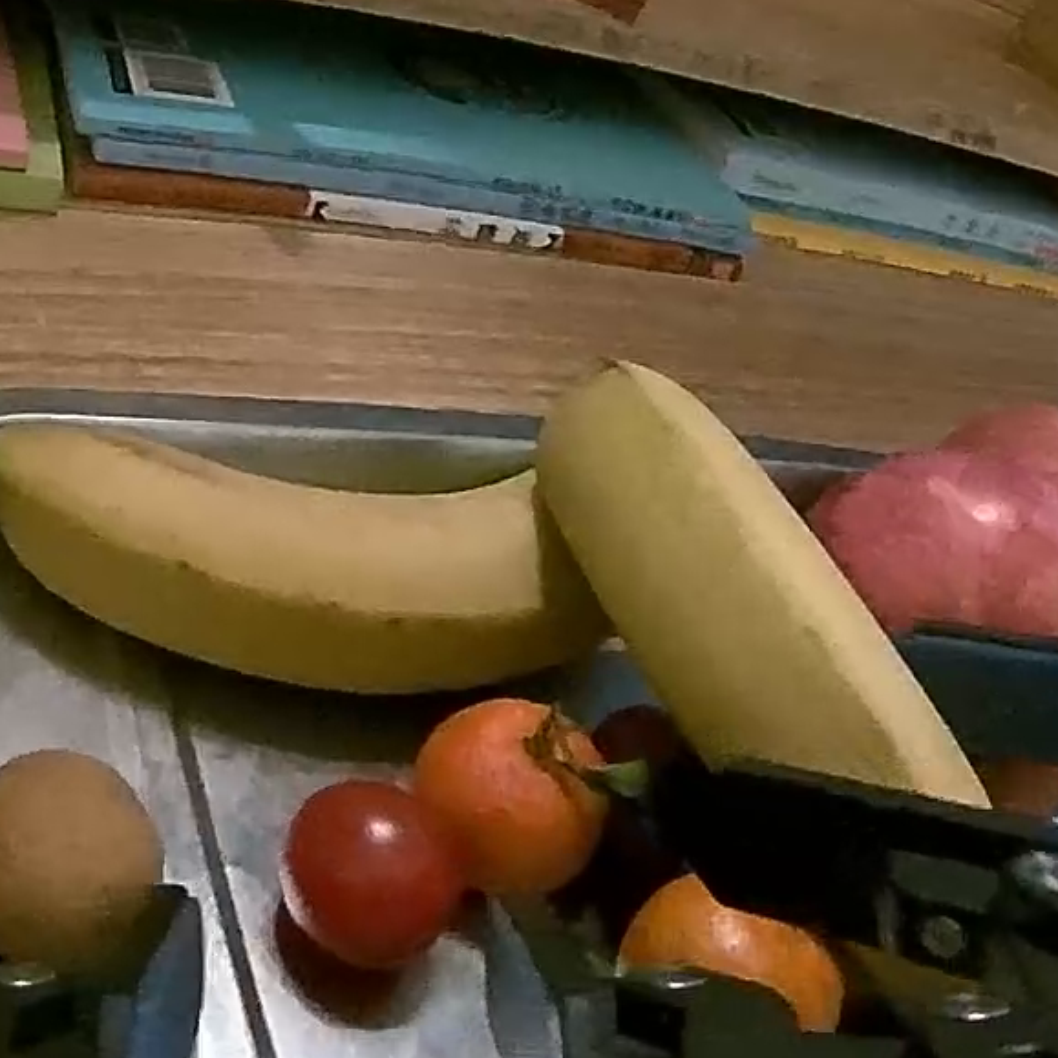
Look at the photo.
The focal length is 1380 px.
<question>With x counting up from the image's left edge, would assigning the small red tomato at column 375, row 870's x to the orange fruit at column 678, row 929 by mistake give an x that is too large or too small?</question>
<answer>too small</answer>
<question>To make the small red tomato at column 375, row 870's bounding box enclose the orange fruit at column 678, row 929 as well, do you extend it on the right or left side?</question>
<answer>right</answer>
